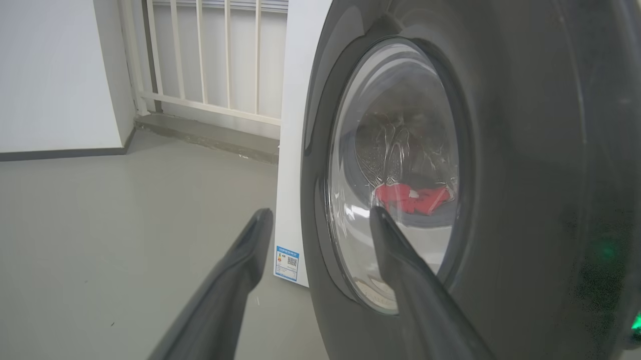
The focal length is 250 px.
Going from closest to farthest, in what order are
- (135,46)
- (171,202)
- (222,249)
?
(222,249)
(171,202)
(135,46)

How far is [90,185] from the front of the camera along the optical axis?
3.431 feet

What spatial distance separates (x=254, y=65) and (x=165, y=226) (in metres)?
0.970

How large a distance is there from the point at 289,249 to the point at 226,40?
126.5 cm

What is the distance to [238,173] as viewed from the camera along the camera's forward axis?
51.03 inches

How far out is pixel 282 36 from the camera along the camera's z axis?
1210mm

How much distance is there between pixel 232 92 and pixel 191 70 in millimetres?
290

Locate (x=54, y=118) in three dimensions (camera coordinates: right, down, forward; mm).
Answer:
(-1386, -387, 1178)

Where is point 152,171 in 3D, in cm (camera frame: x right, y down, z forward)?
(-85.9, -10.5, 121.3)

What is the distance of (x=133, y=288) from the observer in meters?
0.638

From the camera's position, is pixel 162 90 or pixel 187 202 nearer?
pixel 187 202

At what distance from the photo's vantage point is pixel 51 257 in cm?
68.0

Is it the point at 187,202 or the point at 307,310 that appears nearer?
the point at 307,310

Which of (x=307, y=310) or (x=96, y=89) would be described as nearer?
(x=307, y=310)

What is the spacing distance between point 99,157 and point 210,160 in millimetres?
593

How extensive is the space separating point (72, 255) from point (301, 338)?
2.423 ft

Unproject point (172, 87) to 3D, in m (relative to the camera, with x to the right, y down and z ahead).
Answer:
(-0.946, -0.667, 1.509)

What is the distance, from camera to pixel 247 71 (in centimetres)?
135.4

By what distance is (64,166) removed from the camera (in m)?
1.171

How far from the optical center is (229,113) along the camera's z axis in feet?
4.756

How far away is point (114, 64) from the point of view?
127.3 cm

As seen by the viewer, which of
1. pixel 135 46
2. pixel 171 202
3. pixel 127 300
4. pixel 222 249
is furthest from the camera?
pixel 135 46

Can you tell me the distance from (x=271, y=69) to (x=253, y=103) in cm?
22.0
